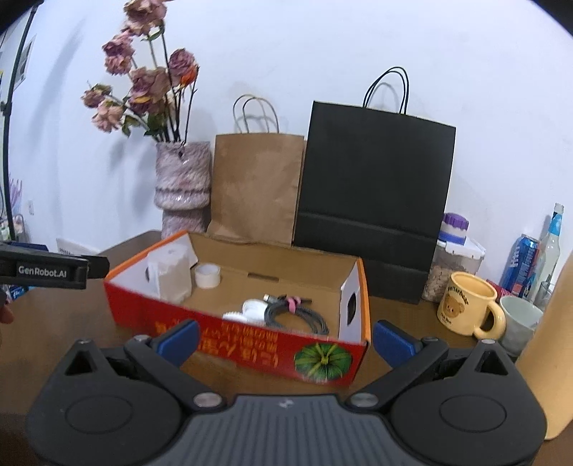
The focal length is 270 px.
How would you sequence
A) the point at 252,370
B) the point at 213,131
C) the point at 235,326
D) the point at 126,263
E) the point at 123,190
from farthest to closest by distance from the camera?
the point at 123,190 → the point at 213,131 → the point at 126,263 → the point at 252,370 → the point at 235,326

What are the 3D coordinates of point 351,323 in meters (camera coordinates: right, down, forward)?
(0.080, 0.081, 0.322)

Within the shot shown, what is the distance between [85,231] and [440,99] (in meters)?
1.23

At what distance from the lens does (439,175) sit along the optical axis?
37.1cm

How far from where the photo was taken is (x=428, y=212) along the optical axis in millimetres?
396

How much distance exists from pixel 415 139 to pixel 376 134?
0.215 ft

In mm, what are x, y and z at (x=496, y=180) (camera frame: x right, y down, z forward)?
(452, -170, 427)

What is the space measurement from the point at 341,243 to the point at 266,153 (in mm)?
227

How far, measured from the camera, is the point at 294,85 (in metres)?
0.48

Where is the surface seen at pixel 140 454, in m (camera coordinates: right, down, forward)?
(-0.028, 0.037, 0.034)

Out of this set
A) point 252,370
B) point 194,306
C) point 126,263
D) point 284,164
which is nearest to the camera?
point 252,370

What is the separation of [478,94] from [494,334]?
1.564ft

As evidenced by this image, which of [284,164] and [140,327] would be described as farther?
[284,164]

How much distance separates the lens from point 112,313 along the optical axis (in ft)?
1.00

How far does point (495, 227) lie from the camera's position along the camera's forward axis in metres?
0.46

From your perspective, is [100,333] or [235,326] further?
[100,333]

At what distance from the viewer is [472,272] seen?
41.1 cm

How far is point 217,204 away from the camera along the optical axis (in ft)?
1.88

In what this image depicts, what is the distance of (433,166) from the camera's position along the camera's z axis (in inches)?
14.56

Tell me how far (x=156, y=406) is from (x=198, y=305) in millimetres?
358

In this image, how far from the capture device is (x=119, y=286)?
27.6 cm

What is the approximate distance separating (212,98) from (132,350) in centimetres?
63.4

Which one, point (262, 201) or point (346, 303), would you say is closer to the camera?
point (346, 303)
